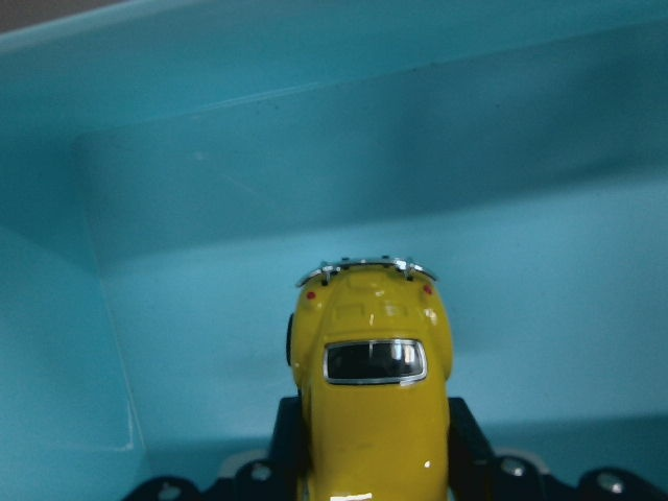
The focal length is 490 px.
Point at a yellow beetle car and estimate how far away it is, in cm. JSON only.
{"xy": [370, 341], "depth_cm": 12.5}
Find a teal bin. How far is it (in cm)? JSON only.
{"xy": [200, 148], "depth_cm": 21.6}
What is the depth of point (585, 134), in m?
0.19
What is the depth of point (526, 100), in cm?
18.7
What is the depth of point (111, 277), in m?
0.24
